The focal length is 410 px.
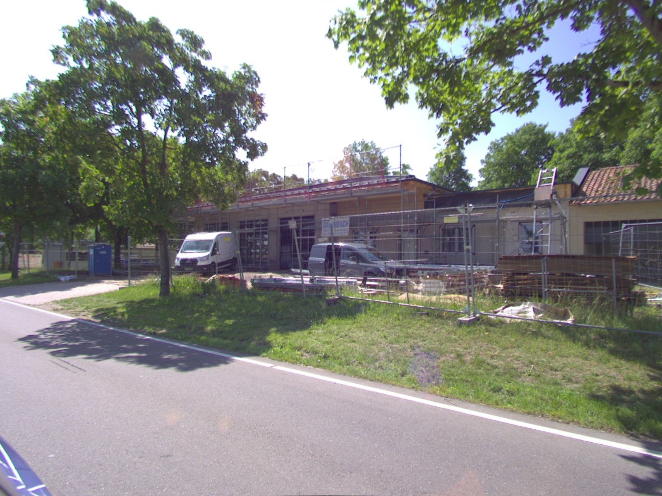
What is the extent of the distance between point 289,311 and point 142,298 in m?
6.48

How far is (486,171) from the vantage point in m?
47.3

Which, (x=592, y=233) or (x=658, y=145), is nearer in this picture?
(x=592, y=233)

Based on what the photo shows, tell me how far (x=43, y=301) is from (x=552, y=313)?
620 inches

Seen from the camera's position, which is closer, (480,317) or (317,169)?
(480,317)

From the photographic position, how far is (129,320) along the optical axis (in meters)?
10.4

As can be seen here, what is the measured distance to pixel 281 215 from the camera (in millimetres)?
27113

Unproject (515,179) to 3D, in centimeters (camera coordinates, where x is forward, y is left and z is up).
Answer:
(4485, -2003, 727)

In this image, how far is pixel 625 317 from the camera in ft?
19.3

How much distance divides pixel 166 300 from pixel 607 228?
1730cm

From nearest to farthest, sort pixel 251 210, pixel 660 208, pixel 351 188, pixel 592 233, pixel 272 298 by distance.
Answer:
pixel 272 298
pixel 660 208
pixel 592 233
pixel 351 188
pixel 251 210

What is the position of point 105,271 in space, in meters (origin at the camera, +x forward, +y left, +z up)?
(28.09, 15.34, -1.57)

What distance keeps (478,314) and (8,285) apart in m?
23.3

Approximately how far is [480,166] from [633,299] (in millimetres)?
42301

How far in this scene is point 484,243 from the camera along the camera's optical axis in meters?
20.2

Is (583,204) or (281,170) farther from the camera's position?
(281,170)

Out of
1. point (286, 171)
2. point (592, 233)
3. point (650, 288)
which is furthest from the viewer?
point (286, 171)

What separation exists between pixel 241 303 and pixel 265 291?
4.16 ft

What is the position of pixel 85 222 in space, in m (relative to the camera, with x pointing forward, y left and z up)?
(26.22, 15.58, 1.60)

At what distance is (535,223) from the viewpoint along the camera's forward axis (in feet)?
61.6

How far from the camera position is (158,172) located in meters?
13.4

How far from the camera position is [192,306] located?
445 inches

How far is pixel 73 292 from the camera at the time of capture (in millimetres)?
16734
